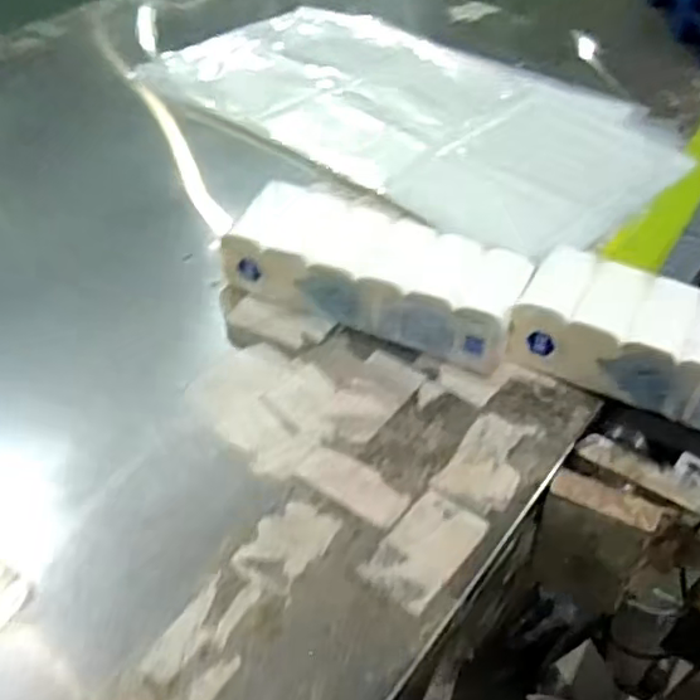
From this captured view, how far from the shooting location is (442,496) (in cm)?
72.9

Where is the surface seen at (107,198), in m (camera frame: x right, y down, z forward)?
(-0.455, -0.279, 1.390)

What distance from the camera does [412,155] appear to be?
1213 mm

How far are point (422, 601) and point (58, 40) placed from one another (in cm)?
140.1

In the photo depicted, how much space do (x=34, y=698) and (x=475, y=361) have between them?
578 millimetres

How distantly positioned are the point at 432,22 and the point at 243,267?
3.474 feet

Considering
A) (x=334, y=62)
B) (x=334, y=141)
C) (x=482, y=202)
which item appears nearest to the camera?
(x=482, y=202)

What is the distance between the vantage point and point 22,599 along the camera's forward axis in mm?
639

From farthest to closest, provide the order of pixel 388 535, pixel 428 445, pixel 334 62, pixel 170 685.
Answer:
pixel 334 62, pixel 428 445, pixel 388 535, pixel 170 685

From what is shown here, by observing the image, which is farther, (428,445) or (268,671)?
(428,445)

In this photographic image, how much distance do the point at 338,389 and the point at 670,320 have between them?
1.285 ft

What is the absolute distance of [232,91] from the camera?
4.561 feet

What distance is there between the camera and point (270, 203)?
36.52 inches

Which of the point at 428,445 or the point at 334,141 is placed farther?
the point at 334,141

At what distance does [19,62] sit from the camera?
149.2 centimetres

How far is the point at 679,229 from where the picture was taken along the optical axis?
108.1cm

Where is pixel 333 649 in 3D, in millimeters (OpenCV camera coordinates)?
(-15, 266, 604)

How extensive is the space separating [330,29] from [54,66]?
0.580 m

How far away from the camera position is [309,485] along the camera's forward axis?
74.0 centimetres

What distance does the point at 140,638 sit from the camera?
0.610 meters

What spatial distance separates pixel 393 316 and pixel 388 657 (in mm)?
402

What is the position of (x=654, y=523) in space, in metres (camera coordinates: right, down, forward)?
(0.314, 0.179, 0.708)
